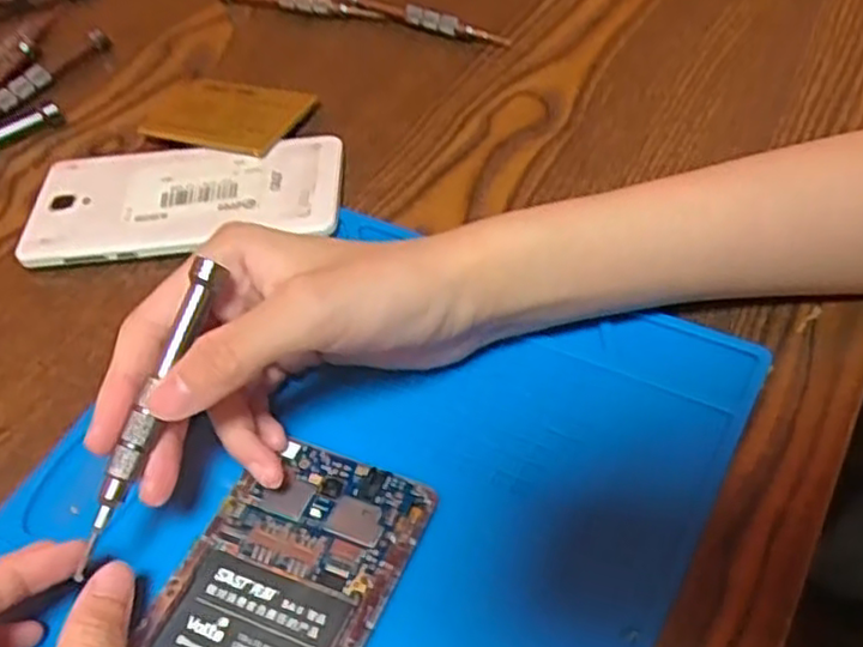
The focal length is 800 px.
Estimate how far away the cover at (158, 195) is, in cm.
37.4
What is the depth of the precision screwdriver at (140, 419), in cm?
25.2
